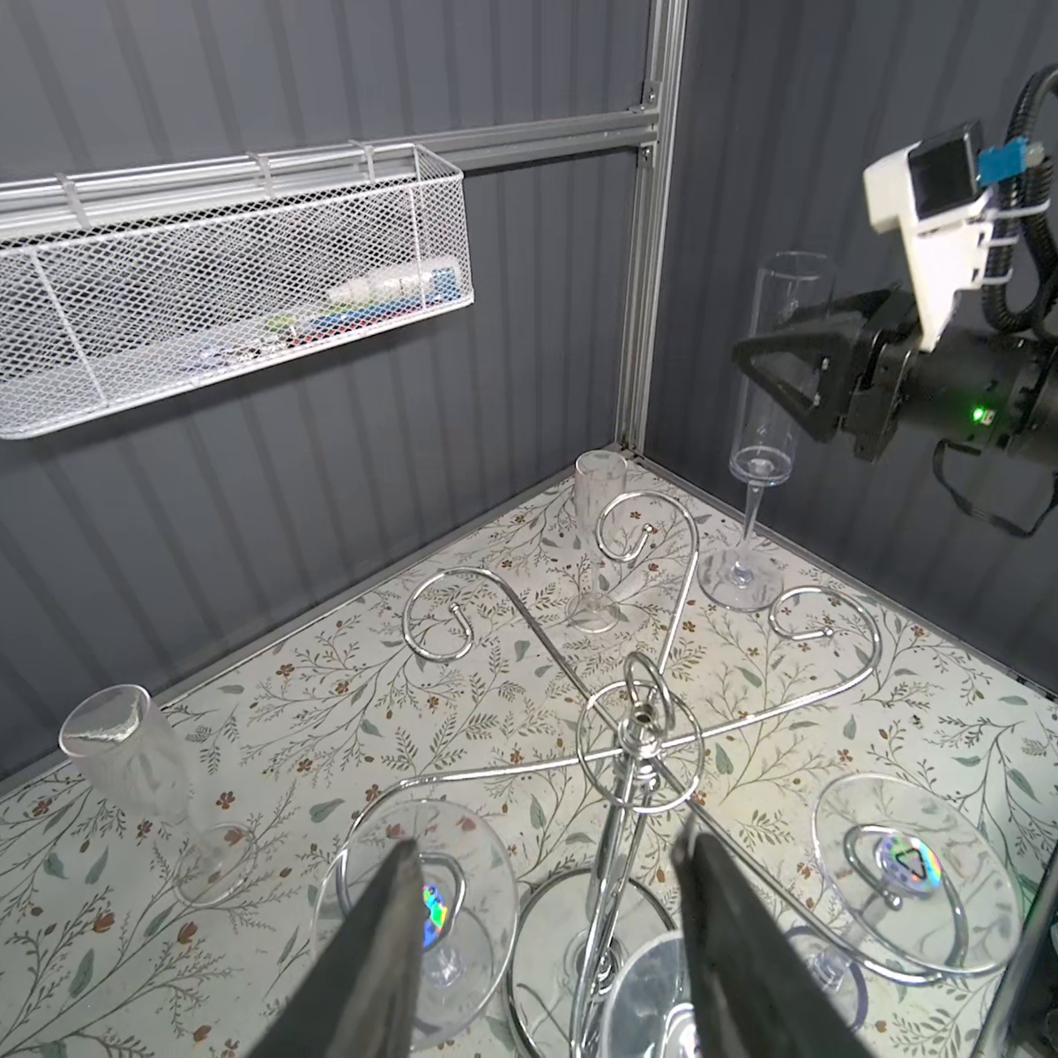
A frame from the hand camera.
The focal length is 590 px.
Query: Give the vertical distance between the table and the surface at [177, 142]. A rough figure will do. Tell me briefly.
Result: It's 19 in up.
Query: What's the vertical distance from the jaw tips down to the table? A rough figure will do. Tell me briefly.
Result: I'd estimate 18 in.
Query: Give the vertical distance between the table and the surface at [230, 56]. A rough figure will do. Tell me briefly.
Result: Its height is 21 in.
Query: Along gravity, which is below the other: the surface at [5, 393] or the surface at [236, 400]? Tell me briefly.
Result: The surface at [236, 400] is lower.
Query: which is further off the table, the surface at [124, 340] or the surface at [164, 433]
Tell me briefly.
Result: It's the surface at [124, 340].
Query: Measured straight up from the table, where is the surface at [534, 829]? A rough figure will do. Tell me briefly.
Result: It's 0 in up.
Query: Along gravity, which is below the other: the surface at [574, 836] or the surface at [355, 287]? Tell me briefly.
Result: It's the surface at [574, 836].
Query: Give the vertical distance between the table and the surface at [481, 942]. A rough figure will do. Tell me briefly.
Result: Its height is 13 in.
